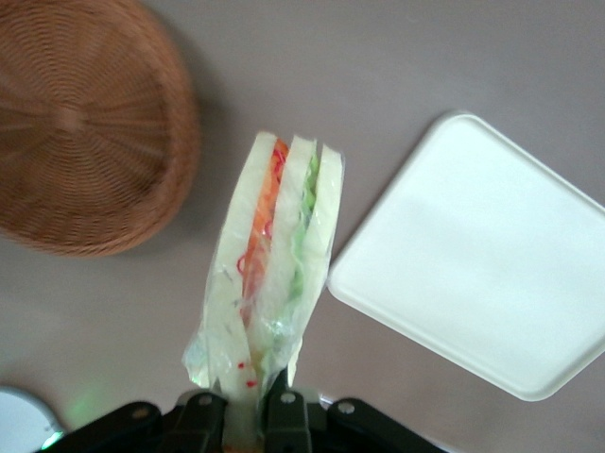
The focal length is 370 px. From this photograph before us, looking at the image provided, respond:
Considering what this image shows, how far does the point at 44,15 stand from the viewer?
13.30 inches

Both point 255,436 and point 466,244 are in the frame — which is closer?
point 255,436

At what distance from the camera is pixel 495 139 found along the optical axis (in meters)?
0.36

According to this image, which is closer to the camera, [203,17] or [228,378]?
[228,378]

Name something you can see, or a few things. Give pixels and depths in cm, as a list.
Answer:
- sandwich (269, 260): 13.5 cm

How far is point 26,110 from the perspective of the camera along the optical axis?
1.214 ft

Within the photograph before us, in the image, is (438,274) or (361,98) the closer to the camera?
(361,98)

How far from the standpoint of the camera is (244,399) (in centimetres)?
12.0

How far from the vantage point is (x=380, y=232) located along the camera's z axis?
405 millimetres

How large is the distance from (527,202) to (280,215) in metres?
0.35

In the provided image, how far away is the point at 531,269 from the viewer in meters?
0.41

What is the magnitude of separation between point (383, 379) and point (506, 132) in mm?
329

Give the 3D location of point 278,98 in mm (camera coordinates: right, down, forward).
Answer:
(-26, -131, 361)

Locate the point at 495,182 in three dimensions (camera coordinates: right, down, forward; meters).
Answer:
(0.199, -0.051, 0.381)

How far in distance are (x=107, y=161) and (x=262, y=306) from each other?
0.33 metres

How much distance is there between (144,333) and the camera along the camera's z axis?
466 mm

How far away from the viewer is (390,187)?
387 millimetres

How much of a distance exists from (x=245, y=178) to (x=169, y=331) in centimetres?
38.1
